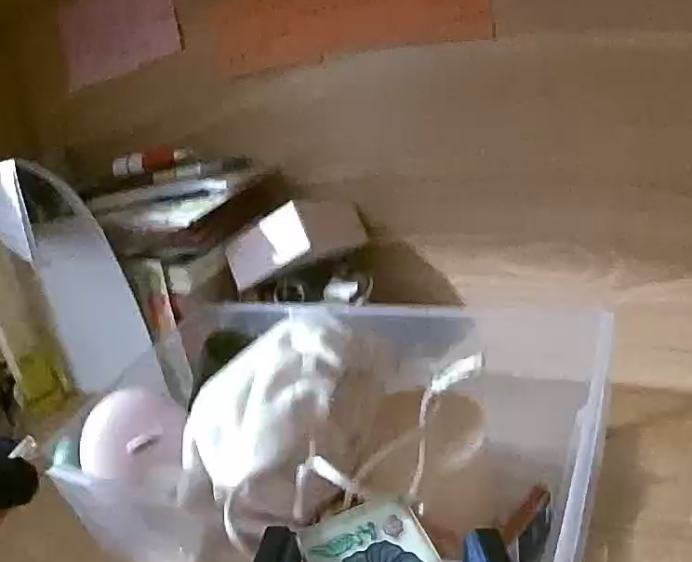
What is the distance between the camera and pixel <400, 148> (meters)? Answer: 0.378 meters
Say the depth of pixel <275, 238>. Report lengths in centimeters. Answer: 36.8 centimeters
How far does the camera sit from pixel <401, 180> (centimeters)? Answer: 38.8 centimeters
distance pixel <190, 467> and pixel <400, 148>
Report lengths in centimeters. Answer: 26.3 centimeters
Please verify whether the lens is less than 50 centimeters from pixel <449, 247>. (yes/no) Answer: yes
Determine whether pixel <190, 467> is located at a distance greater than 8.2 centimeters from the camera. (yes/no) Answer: yes
